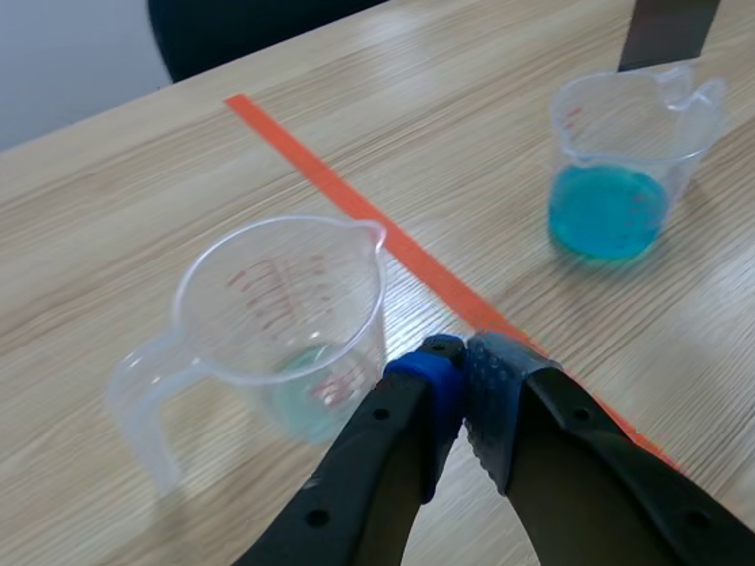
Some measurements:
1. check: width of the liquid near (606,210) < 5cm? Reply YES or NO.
NO
